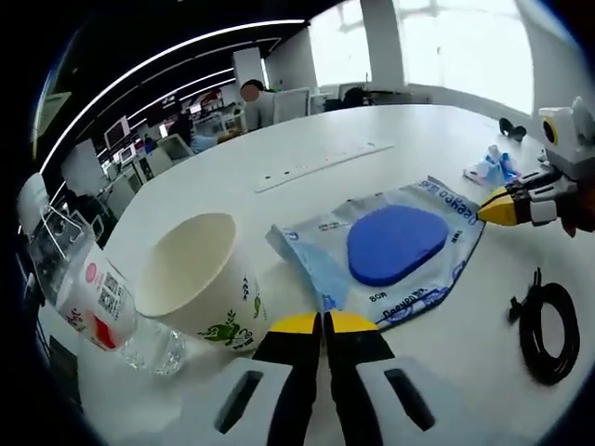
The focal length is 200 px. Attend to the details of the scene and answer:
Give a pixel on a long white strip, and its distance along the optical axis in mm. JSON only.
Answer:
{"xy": [325, 163], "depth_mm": 337}

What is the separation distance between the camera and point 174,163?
157.4 centimetres

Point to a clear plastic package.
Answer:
[390,246]

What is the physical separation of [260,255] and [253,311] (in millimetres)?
90

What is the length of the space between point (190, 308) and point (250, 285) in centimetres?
4.1

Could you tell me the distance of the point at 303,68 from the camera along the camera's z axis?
353.1 centimetres

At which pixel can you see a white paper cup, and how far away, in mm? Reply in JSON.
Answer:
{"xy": [200, 279], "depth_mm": 114}

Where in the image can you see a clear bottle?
[93,302]

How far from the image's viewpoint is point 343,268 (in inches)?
6.17

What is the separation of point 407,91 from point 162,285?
2.962 m

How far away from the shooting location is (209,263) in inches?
4.49

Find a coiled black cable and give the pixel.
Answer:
[548,321]

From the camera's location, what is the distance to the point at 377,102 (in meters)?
2.154

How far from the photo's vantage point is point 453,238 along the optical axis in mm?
159

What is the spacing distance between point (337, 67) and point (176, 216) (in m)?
4.022

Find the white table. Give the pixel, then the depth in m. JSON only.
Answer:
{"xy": [232, 195], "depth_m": 0.301}

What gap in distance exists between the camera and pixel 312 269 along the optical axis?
153mm

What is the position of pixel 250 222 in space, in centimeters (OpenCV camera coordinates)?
(-8.2, -0.8, 23.6)

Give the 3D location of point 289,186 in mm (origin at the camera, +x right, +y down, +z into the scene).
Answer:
(-41, -65, 290)

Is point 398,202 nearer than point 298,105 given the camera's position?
Yes

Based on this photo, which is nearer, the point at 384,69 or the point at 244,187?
the point at 244,187

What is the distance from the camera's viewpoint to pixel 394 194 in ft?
0.717

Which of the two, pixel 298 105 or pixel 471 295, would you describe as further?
pixel 298 105
